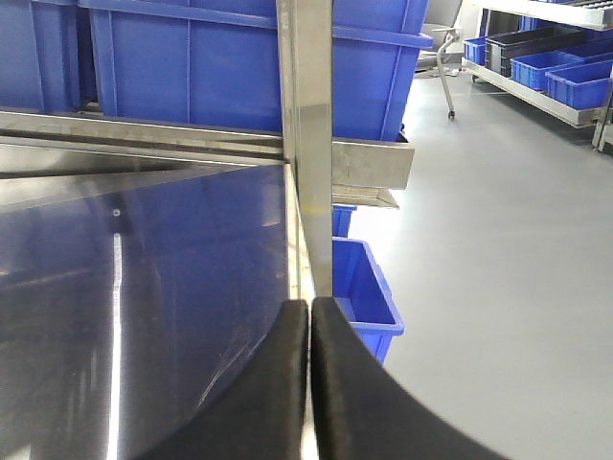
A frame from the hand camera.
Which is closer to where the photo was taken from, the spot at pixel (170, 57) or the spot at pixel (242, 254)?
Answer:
the spot at pixel (242, 254)
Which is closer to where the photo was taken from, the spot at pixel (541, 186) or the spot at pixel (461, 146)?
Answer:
the spot at pixel (541, 186)
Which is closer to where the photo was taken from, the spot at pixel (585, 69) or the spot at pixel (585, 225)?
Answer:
the spot at pixel (585, 225)
